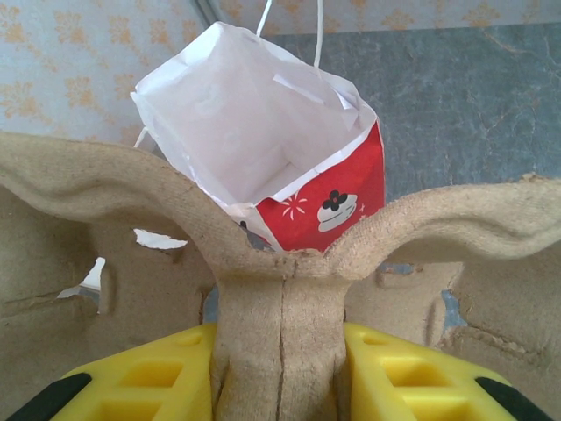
- the pulp carrier located at (280, 299) observed depth: 7.2cm
- the pulp carrier located at (280, 299) / the bag located at (264, 149) distance: 42.9cm
- the bag located at (264, 149) distance to camera: 48.7cm
- the spot at (507, 267) or the spot at (531, 67) farther away: the spot at (531, 67)
- the spot at (243, 268) depth: 6.9cm
- camera range to the spot at (283, 263): 6.9cm
- depth to the spot at (258, 70): 35.7cm
